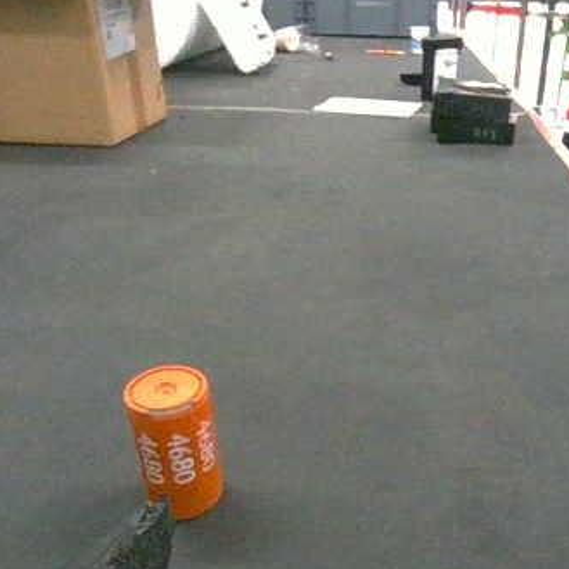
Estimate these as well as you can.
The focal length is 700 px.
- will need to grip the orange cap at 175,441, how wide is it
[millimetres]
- Looks like 44 mm.
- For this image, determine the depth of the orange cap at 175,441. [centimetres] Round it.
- The camera is 38 cm from the orange cap at 175,441.
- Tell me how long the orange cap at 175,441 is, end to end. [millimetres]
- close to 92 mm
